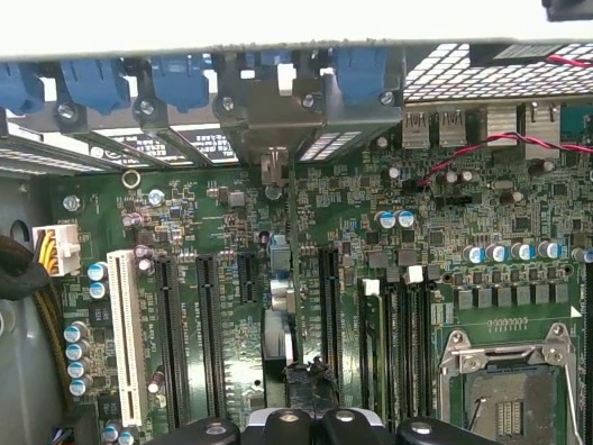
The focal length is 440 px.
**Does point [263, 256] appear deeper in the image than point [254, 135]?
a. Yes b. No**
a

**Point [486, 221] and point [306, 394]: which of them is farther from the lens?
a. point [486, 221] b. point [306, 394]**
a

**Ranking point [237, 439] and point [79, 378] by distance from the camera, which comes out farther?
a. point [79, 378] b. point [237, 439]**
a

**What's the z-distance of point [72, 285] from the camera?
a. 393 millimeters b. 217 millimeters**
b

**Checking: how far is point [306, 394] from point [237, 439]?
a. 24 millimeters b. 5 millimeters c. 51 millimeters d. 11 millimeters**
c

**How far is it from point [263, 256] over to point [72, 285]?
a. 97 millimeters b. 26 millimeters c. 40 millimeters d. 62 millimeters**
a

